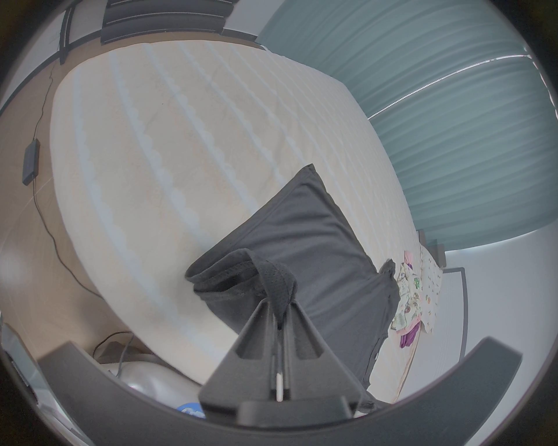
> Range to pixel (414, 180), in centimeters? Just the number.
113.6
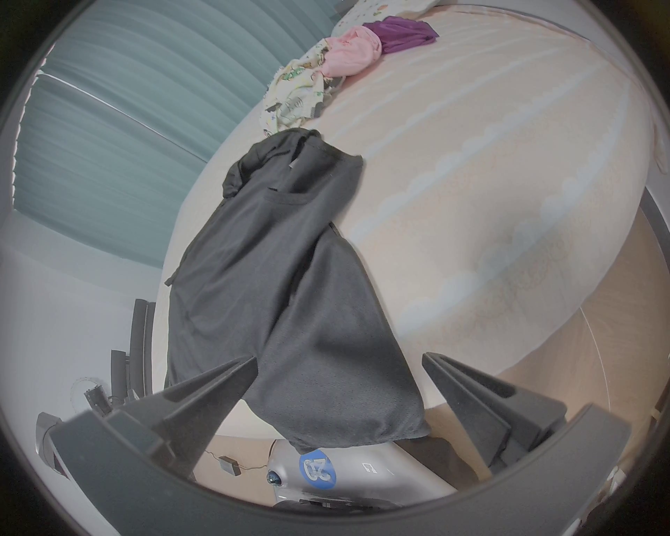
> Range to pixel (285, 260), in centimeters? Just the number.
17.2
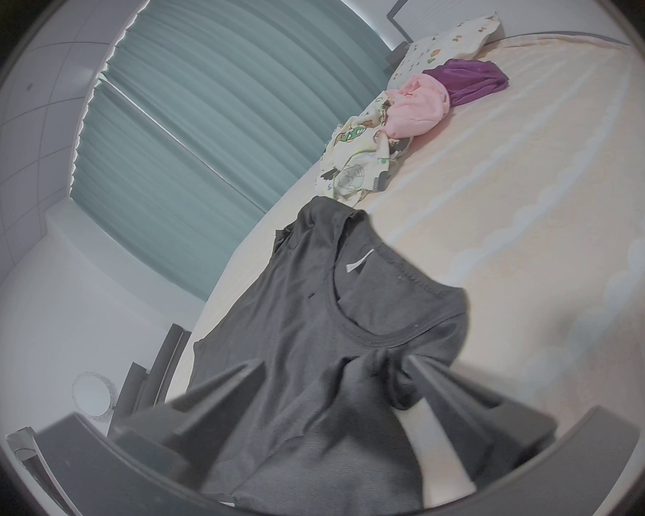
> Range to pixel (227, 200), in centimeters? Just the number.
161.2
